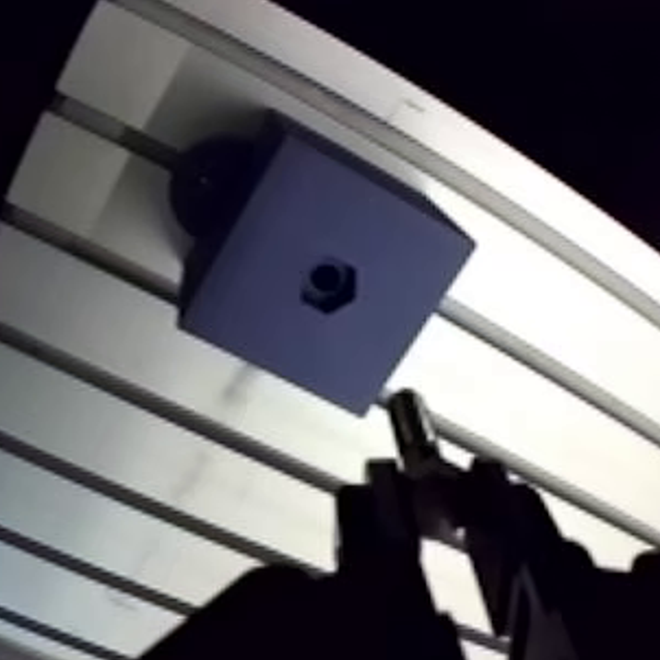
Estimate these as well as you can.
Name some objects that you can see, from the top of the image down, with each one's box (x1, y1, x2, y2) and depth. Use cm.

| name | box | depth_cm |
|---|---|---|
| blue square block | [179, 114, 474, 413] | 28.2 |
| black round knob | [168, 135, 258, 238] | 31.5 |

